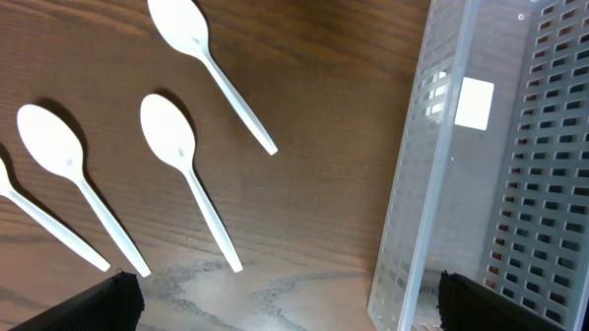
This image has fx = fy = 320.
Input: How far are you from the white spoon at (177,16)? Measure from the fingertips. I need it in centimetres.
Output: 25 cm
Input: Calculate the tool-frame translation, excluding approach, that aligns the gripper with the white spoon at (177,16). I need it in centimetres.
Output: 9 cm left, 8 cm up
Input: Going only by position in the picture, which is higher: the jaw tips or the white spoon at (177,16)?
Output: the white spoon at (177,16)
